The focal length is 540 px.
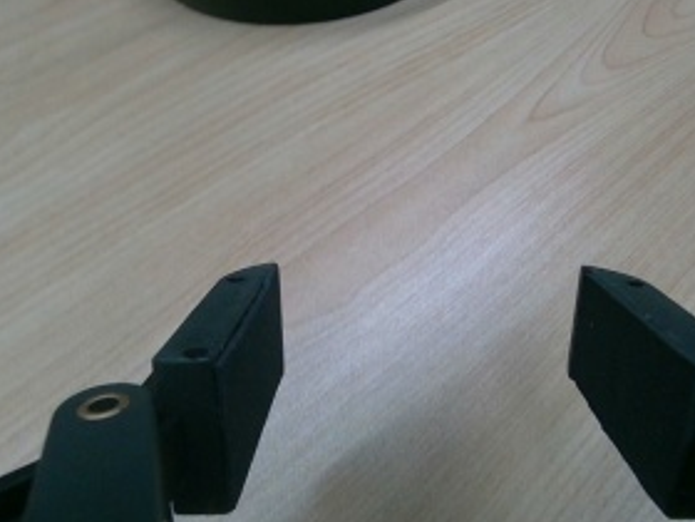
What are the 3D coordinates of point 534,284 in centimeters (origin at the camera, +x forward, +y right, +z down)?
(14.7, 5.2, 0.7)

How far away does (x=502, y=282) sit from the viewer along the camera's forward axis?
0.486ft

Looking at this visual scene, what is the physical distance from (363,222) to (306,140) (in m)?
0.044

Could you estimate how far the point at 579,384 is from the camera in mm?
96

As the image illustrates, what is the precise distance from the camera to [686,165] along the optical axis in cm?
17.0

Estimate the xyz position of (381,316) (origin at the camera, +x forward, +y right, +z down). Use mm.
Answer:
(145, 9, 15)

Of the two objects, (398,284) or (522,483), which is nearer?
(522,483)

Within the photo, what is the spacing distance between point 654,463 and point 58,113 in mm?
223

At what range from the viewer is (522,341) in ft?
0.448

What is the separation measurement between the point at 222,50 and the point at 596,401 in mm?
203

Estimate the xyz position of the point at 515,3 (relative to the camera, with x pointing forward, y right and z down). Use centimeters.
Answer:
(23.8, 7.5, -11.5)

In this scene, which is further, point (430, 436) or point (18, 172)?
point (18, 172)

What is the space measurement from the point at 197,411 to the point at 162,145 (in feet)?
0.476

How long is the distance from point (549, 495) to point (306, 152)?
0.423 feet

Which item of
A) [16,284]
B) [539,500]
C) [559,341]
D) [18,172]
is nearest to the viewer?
[539,500]

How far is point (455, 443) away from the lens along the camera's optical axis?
12.2 centimetres

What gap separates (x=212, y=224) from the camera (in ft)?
0.557

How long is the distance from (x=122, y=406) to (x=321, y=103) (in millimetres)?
157

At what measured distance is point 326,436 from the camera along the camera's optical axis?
12.6 centimetres

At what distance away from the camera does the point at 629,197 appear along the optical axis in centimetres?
16.3

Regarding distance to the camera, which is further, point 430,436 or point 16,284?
point 16,284

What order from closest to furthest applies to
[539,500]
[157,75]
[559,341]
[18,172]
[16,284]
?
[539,500], [559,341], [16,284], [18,172], [157,75]

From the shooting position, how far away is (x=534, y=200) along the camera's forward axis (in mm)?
166
